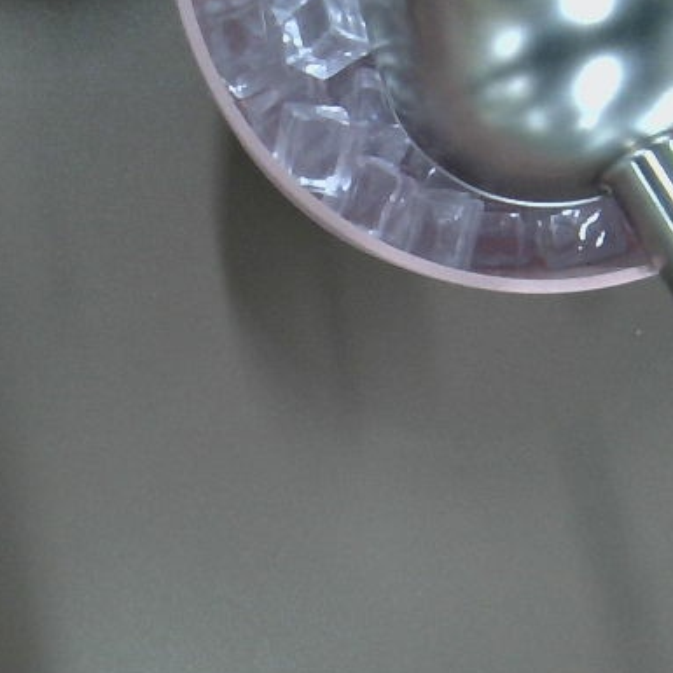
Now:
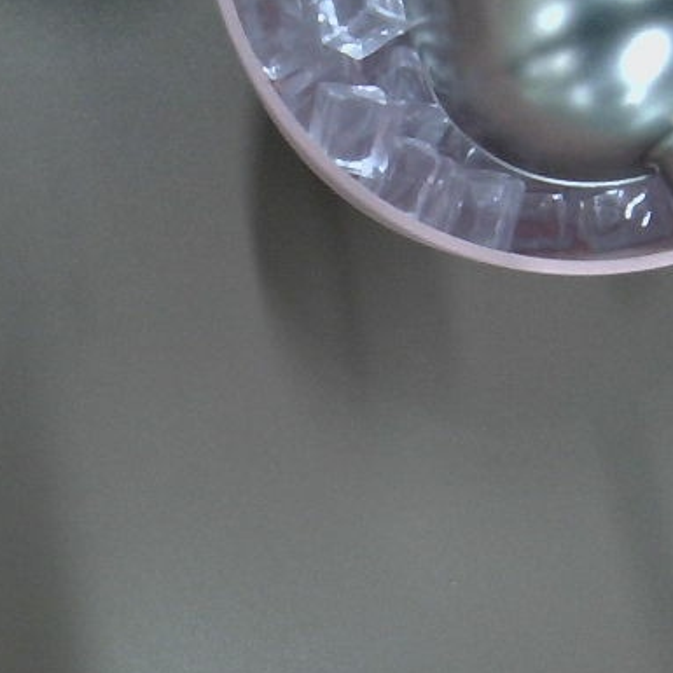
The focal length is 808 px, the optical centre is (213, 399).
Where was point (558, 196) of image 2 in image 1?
[516, 215]
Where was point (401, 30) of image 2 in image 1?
[364, 52]
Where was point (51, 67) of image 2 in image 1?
[20, 82]
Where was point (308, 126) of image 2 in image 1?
[273, 145]
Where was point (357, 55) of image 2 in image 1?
[321, 75]
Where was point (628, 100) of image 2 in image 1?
[581, 124]
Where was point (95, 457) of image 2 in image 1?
[64, 469]
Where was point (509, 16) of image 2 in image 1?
[468, 41]
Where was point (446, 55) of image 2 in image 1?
[407, 77]
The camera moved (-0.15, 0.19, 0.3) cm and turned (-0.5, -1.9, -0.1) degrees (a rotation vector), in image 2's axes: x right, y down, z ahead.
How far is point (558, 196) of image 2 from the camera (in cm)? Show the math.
Match in image 1: (516, 215)
Lens distortion: small
Without the rotation = (516, 215) rotated by (0.5, 1.9, 0.1) degrees = (548, 206)
Shift in x = 548 - 558 = -10 px
Pixels from centre = 548 - 213 = 335 px
Depth = (focal length · move right - pixels from centre · move ahead) / shift = (808 · (-0.15) - 335 · 0.3) / (-10) = (-121.2 - 100.5) / (-10) = -221.7 / (-10) = 22.2 cm
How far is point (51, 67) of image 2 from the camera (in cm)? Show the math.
Match in image 1: (20, 82)
Lens distortion: small
Without the rotation = (20, 82) rotated by (0.5, 1.9, 0.1) degrees = (48, 76)
Shift in y = 76 - 67 = 9 px, too small to triangulate
Depth ≈ 30.2 cm
